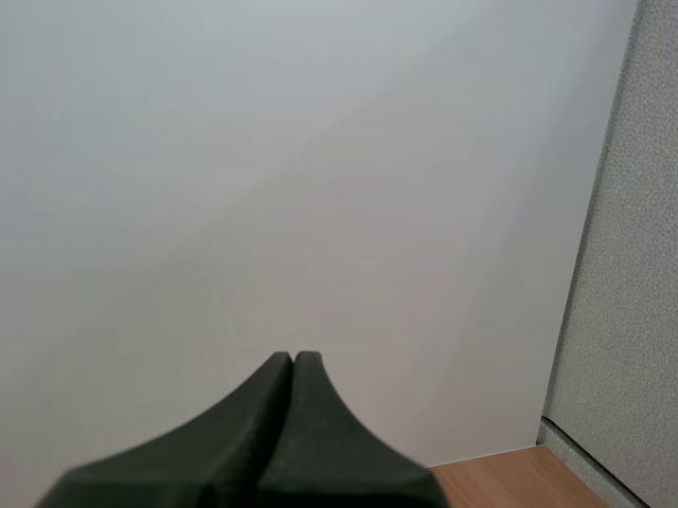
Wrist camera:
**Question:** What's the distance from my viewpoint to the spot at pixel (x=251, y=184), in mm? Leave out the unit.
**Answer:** 362

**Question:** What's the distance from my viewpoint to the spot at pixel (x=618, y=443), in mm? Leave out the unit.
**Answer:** 452

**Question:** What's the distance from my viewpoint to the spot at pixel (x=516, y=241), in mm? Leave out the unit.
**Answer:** 447

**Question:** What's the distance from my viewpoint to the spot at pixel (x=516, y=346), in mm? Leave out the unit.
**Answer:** 499

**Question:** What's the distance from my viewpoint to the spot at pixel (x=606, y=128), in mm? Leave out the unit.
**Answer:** 426

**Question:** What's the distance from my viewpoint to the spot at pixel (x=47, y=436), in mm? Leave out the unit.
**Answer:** 396

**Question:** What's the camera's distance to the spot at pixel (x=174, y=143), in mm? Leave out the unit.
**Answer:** 337

